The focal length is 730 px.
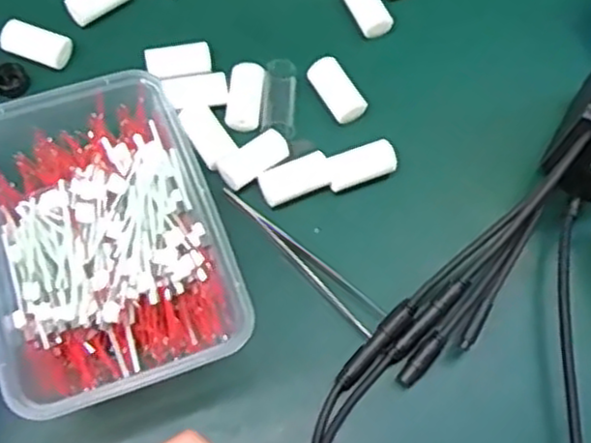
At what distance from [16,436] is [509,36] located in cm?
39.0

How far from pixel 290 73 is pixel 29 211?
187mm

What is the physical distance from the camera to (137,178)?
374 millimetres

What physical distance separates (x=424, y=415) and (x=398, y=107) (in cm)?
19.4

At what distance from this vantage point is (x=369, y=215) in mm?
446

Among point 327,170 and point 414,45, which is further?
point 414,45

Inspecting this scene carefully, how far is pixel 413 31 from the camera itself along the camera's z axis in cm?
50.5

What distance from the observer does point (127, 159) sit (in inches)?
15.13

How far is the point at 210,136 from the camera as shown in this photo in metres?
0.442

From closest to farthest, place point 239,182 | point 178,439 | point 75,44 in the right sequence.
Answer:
point 178,439, point 239,182, point 75,44

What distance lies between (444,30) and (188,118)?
0.190 m

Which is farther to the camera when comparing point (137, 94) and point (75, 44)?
point (75, 44)

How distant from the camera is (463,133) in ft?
1.530

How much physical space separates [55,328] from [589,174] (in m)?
0.309

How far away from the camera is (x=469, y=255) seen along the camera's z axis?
40.8 centimetres

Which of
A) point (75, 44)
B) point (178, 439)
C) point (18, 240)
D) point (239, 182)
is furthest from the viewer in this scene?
point (75, 44)

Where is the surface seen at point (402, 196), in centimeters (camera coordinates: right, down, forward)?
(6.6, -1.5, 45.1)

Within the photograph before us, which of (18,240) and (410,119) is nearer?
(18,240)

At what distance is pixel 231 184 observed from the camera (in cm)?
43.7

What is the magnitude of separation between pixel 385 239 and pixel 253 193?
0.273 feet

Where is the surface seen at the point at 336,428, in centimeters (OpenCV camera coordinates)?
(2.1, 10.7, 37.9)

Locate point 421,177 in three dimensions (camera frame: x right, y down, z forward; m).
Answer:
(0.077, -0.027, 0.455)

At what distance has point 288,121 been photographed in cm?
45.5
